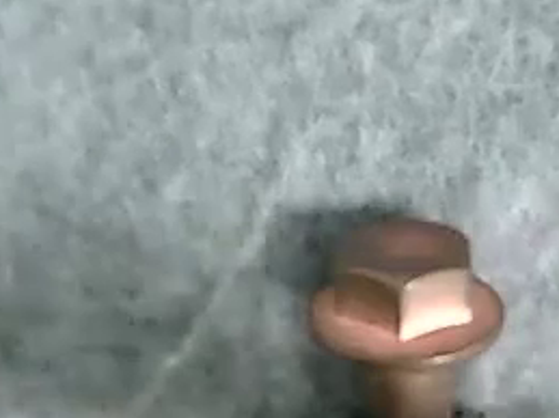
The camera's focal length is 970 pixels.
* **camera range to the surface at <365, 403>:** 110 millimetres
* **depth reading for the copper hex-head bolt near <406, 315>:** 95 millimetres
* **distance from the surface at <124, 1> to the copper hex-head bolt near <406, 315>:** 41 millimetres
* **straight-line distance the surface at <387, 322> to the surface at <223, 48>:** 32 millimetres
